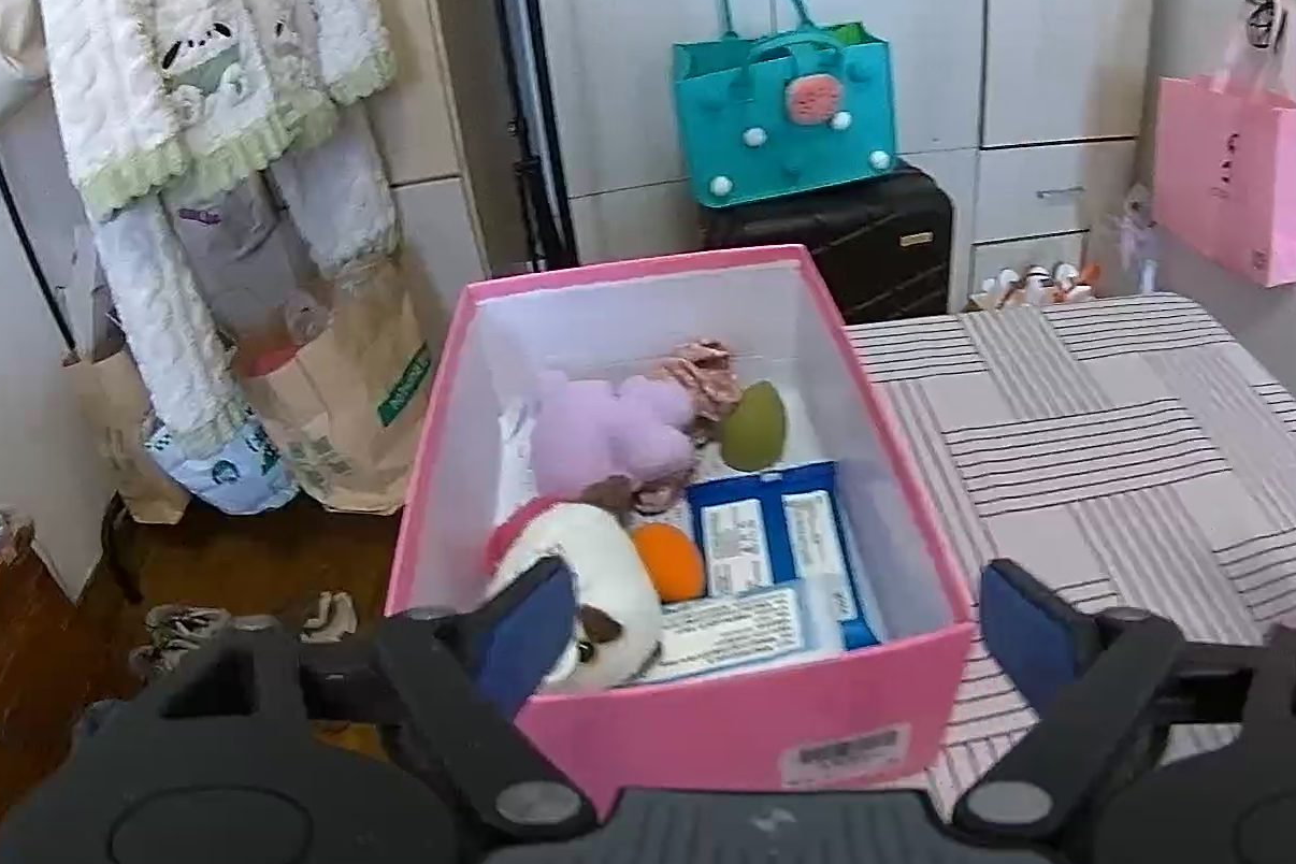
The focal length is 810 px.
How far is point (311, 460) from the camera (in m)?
1.01
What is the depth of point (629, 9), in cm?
101.3
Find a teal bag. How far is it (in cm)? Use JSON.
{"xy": [787, 120], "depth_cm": 98.2}
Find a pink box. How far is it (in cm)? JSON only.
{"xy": [744, 722], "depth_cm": 24.0}
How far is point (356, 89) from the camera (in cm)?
92.9
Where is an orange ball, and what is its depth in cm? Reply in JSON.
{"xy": [671, 561], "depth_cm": 35.8}
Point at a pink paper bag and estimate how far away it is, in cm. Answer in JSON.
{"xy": [1233, 196], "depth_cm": 97.5}
